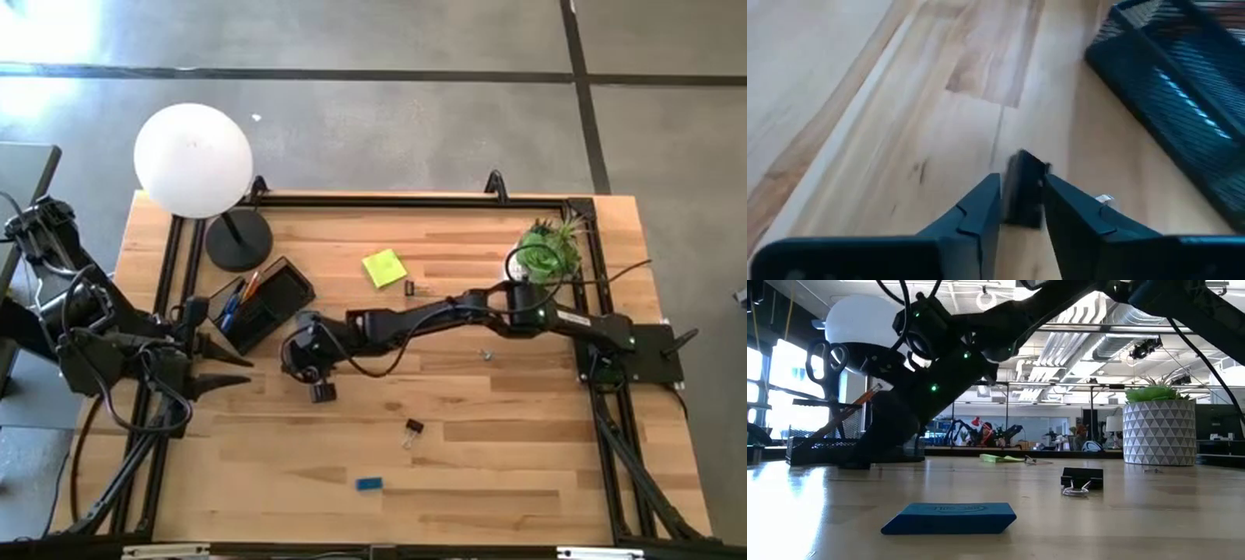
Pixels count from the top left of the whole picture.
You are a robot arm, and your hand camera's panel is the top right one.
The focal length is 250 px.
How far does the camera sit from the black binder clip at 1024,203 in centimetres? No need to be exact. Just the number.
11
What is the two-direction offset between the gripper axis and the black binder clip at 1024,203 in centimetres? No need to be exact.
right by 0, down by 1
